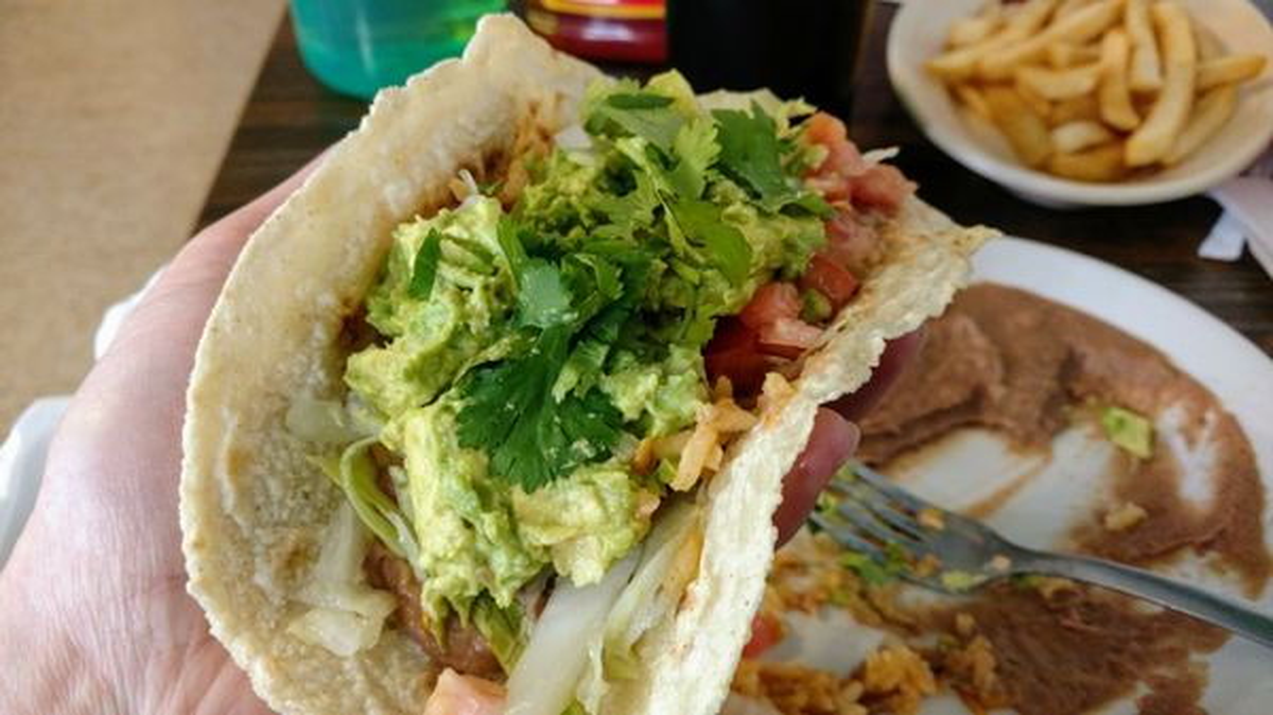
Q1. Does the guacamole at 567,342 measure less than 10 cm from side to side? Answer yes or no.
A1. Yes

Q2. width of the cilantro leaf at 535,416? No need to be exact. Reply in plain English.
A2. About 3 cm.

